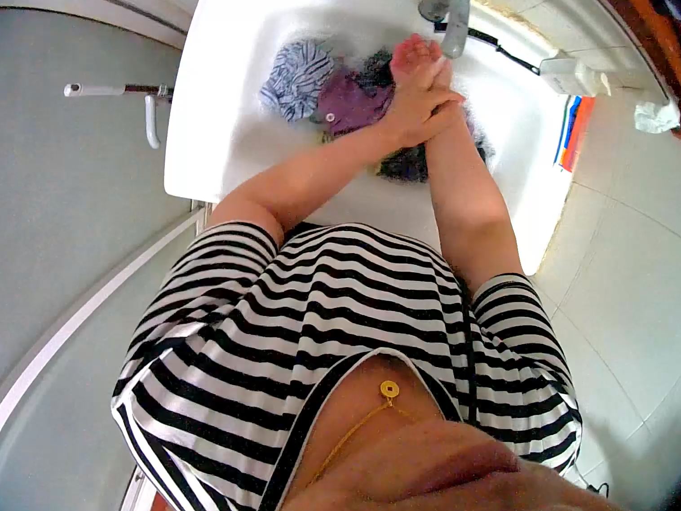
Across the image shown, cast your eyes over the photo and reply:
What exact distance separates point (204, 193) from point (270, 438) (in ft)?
1.38

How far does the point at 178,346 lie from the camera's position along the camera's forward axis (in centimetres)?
14.3

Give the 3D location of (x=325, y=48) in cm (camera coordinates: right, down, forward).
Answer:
(-2.0, -36.8, 39.1)

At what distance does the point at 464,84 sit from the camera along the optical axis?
449 mm

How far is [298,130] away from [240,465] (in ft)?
1.66

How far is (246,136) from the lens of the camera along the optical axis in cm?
44.9

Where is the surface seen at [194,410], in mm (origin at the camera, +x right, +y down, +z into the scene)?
(-81, 89, 124)

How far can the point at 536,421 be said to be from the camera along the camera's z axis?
5.32 inches

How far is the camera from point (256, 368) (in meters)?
0.16

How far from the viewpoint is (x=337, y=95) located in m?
0.43

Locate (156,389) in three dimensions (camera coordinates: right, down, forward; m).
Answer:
(-0.106, 0.080, 0.121)

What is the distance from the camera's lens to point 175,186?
0.42m

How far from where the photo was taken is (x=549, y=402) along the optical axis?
14.1 centimetres

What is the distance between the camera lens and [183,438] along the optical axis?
4.48 inches
